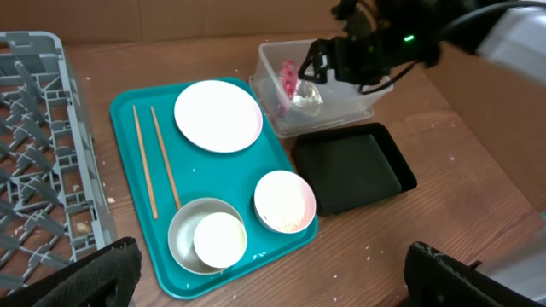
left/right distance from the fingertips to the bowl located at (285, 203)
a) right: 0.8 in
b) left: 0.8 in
a) right: 0.8 in
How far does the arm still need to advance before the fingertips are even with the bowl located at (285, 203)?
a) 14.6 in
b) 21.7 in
a) 14.6 in
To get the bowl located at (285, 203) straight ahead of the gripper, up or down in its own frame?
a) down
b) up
a) down
